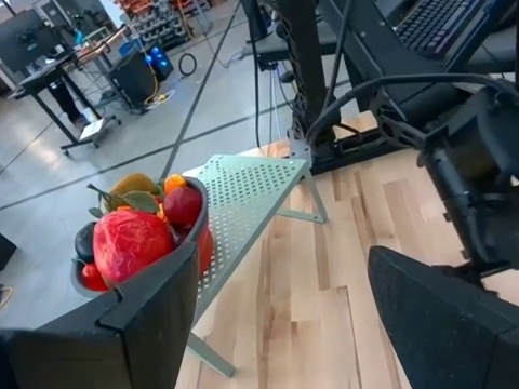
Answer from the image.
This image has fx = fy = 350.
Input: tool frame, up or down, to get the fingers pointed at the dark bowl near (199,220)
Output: Down.
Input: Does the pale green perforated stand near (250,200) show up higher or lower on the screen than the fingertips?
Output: Higher.
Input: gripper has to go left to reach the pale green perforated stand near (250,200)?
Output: Yep.
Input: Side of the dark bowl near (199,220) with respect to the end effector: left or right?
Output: Left.
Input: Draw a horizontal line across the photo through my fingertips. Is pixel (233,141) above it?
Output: Yep.
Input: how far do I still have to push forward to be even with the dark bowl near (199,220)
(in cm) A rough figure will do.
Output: About 27 cm.
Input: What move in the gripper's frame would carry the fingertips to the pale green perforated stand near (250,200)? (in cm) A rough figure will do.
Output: Left: 2 cm, down: 13 cm, forward: 40 cm.
